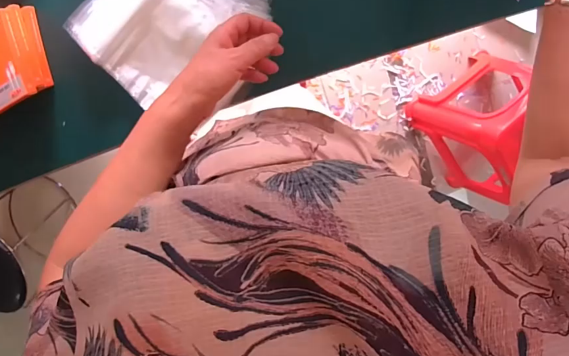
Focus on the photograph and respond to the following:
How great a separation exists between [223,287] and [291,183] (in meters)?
0.081

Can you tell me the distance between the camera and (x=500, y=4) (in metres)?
0.777

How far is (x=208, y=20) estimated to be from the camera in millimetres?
511

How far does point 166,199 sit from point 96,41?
1.179 feet

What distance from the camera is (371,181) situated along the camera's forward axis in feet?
0.826

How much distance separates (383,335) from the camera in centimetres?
16.5

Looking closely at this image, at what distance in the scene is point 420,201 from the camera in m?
0.232

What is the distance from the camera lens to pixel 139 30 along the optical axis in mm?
509

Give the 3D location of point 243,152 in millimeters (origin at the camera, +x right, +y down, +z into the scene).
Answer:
(-38, -23, 375)

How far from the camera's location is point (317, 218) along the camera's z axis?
8.98 inches

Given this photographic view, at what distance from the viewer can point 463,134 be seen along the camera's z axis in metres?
1.168

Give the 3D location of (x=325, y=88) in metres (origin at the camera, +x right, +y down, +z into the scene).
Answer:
(0.145, -0.318, 1.419)

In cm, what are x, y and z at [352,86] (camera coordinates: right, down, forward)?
(24.7, -33.1, 142.5)

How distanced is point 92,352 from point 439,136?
1344 millimetres

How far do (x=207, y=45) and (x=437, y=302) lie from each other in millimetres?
312

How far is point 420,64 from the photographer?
144.4 centimetres

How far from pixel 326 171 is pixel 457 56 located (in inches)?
56.53
